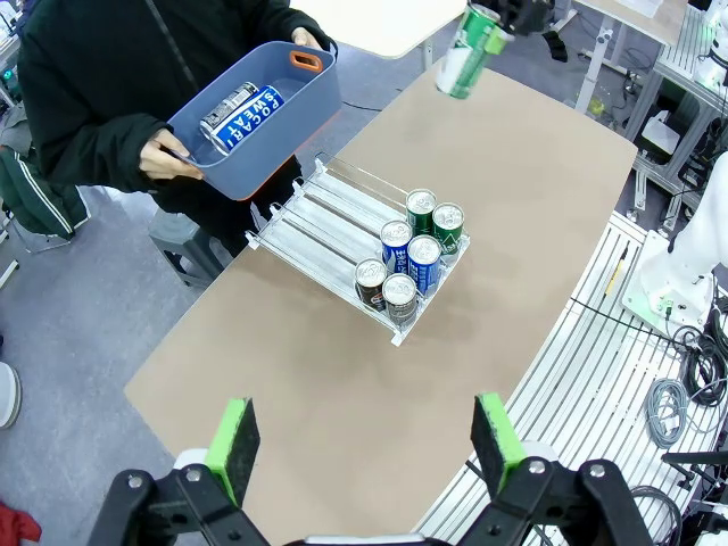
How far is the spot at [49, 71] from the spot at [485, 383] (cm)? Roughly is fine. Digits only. 93
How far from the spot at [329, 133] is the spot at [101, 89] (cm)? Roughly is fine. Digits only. 174
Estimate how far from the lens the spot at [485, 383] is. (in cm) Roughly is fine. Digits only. 67
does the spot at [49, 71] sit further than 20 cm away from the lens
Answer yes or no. yes
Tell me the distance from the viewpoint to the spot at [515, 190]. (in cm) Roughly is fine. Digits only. 82
